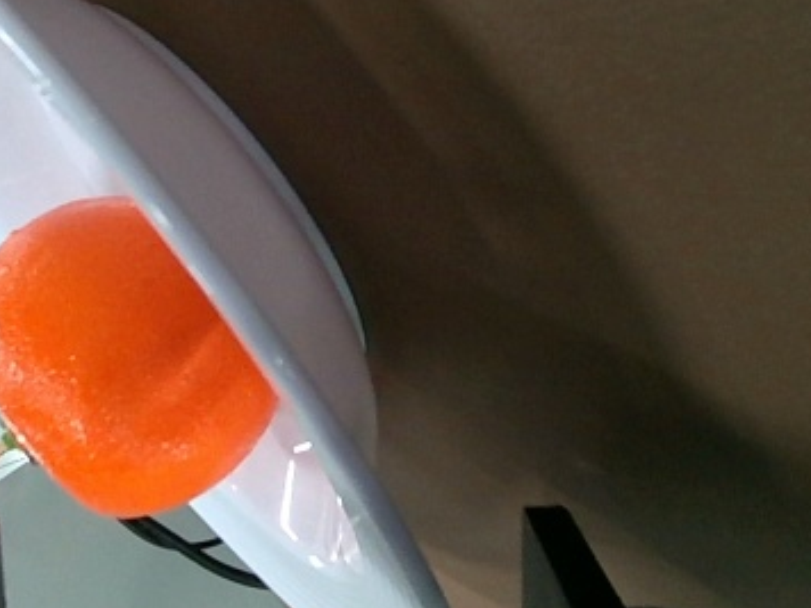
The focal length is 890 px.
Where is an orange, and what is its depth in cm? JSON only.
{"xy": [96, 344], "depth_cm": 16.9}
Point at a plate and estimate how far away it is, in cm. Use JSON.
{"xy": [26, 60], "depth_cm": 9.0}
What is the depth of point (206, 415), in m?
0.178
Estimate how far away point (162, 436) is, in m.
0.174
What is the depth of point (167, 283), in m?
0.175
